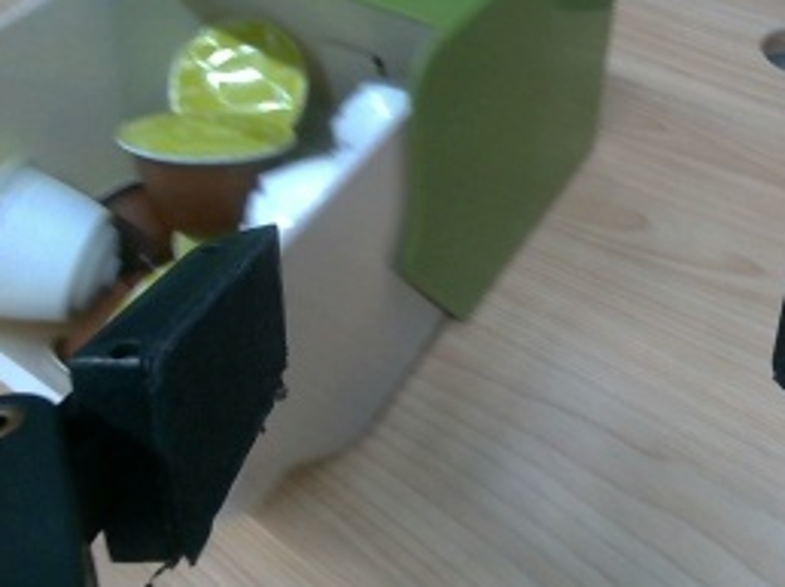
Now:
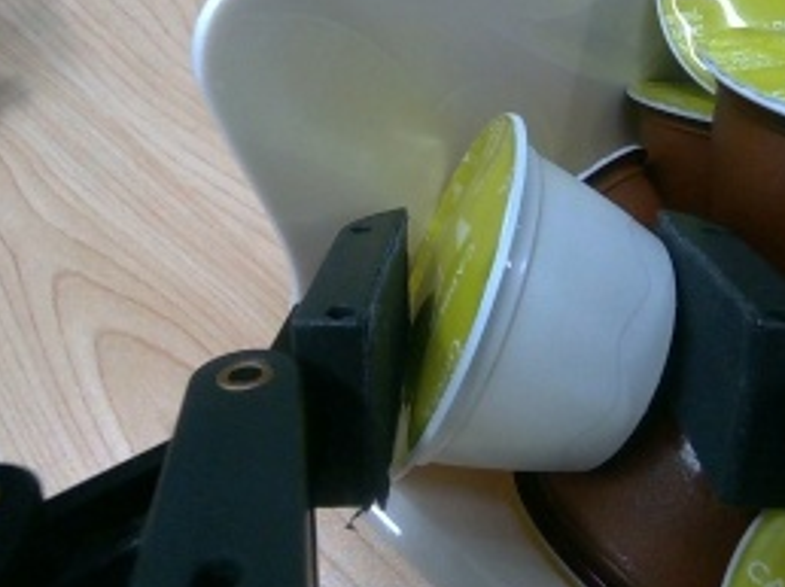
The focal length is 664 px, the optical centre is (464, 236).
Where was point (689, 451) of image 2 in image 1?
[118, 302]
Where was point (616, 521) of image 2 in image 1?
[83, 337]
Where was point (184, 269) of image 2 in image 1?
out of view
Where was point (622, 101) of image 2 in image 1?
hidden
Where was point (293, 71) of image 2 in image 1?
out of view
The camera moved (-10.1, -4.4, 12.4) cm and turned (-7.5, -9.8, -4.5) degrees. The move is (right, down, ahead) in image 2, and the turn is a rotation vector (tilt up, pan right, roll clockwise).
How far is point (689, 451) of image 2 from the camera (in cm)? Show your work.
In image 1: (118, 302)
Lens distortion: small
Without the rotation = (118, 302) rotated by (7.5, 9.8, 4.5) degrees = (252, 192)
Disparity in x = 252 - 689 = -437 px
Pixels from centre = 252 - 464 = -212 px
Depth = (focal length * move right - pixels from centre * move ahead) / disparity = (664 * (-10.1) - (-212) * 12.4) / (-437) = (-6706.4 - (-2628.8)) / (-437) = -4077.6 / (-437) = 9.3 cm
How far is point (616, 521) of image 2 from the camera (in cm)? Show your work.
In image 1: (83, 337)
Lens distortion: small
Without the rotation = (83, 337) rotated by (7.5, 9.8, 4.5) degrees = (221, 222)
Disparity in x = 221 - 616 = -395 px
Pixels from centre = 221 - 464 = -243 px
Depth = (focal length * move right - pixels from centre * move ahead) / disparity = (664 * (-10.1) - (-243) * 12.4) / (-395) = (-6706.4 - (-3013.2)) / (-395) = -3693.2 / (-395) = 9.3 cm
